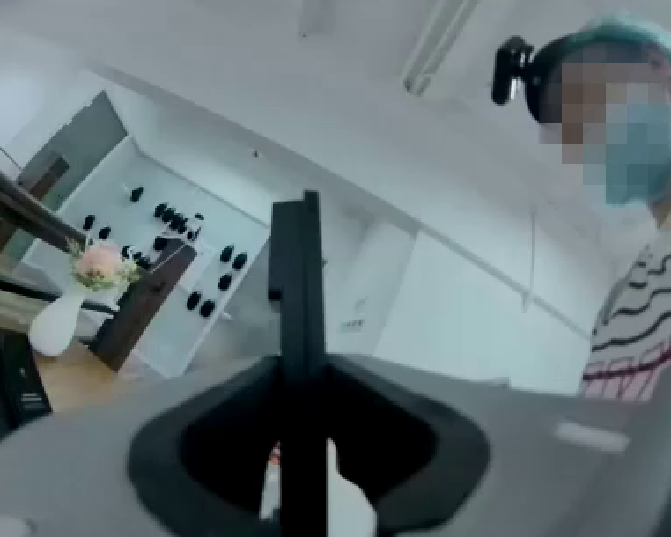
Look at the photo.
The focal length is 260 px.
Along the camera's viewing axis, point (110,127) is 2.48 metres out.
The actual distance between point (367,43) and point (353,131) is close to 1.29 metres.
From point (249,71) to point (358,99) it is 1.00 metres.
The camera is separated from point (249,71) by 1.84 metres.
